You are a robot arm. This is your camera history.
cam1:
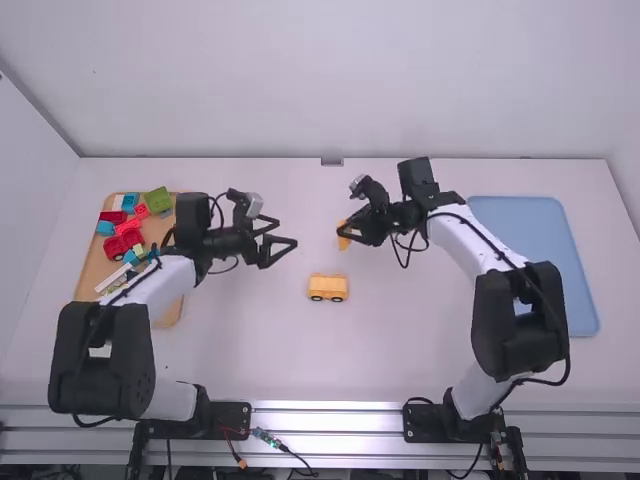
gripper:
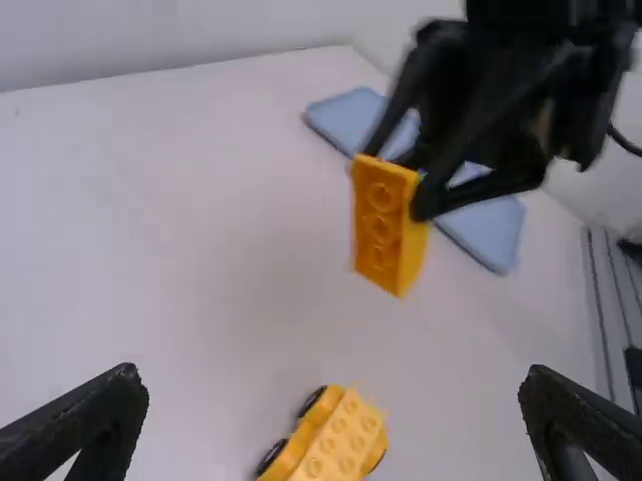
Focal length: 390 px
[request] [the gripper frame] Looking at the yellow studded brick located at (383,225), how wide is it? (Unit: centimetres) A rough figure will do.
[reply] 3
